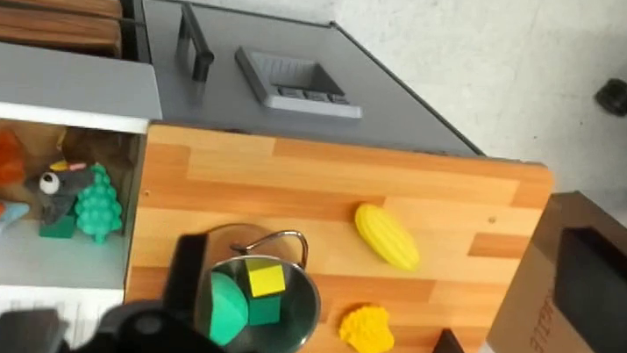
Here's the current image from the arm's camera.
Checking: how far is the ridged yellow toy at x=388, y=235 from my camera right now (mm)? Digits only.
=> 567
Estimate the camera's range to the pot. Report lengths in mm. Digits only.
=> 622
